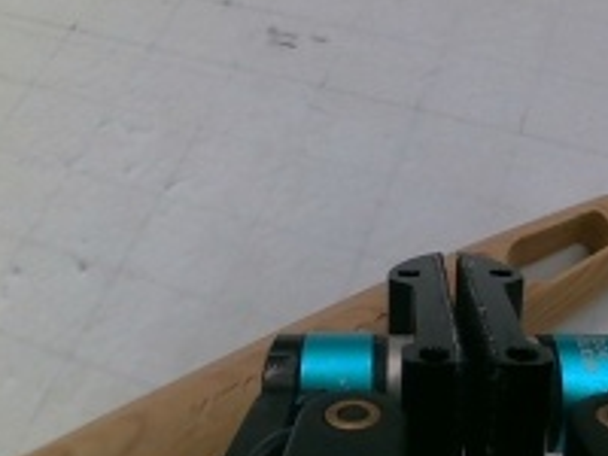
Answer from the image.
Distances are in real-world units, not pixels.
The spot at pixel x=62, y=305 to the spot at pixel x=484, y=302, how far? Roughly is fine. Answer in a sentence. The straight-line distance between the spot at pixel x=62, y=305 and the spot at pixel x=484, y=302 is 9 centimeters.
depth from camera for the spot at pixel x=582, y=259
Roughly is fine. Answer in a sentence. The distance between the lens and the spot at pixel x=582, y=259 is 13 centimeters.
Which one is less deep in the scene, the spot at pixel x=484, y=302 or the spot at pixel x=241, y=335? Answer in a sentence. Out of the spot at pixel x=484, y=302 and the spot at pixel x=241, y=335, closest to the camera is the spot at pixel x=484, y=302.
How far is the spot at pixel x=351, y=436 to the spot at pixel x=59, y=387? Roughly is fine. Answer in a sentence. Going straight from the spot at pixel x=351, y=436 to the spot at pixel x=59, y=387 covers 9 centimeters.
